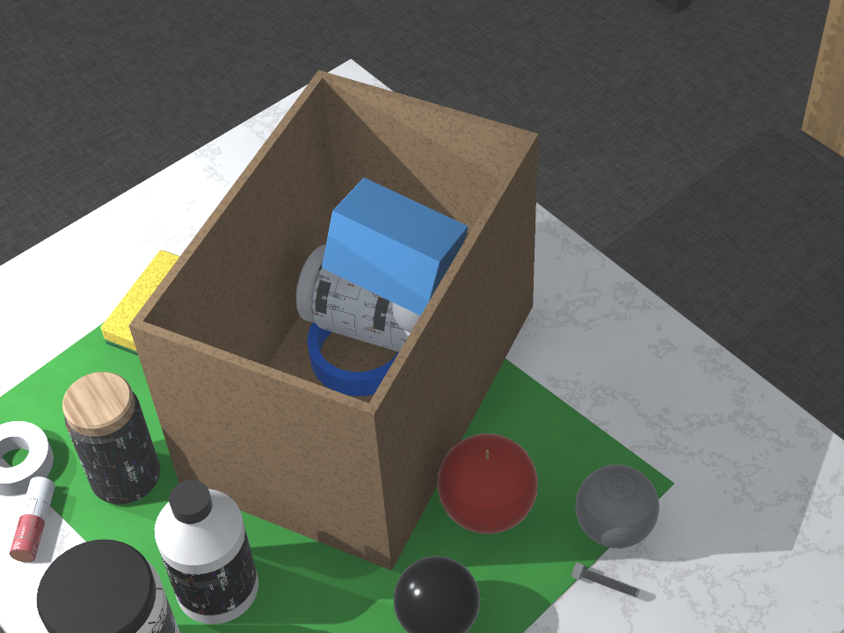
### distance camera the box near (391, 244)
In centimeters, please. Reply in plain English.
The photo places the box near (391, 244) at a depth of 111.5 centimetres.

### quick check: the ball near (617, 506) or the point at (778, 4) closer to cam? Reply in plain English.
Comparing how far the ball near (617, 506) and the point at (778, 4) are from the camera, the nearer is the ball near (617, 506).

### Find the depth of the bolt near (602, 580). In centimeters, please. Reply in plain English.
From where the picture was taken, the bolt near (602, 580) is about 114.6 centimetres away.

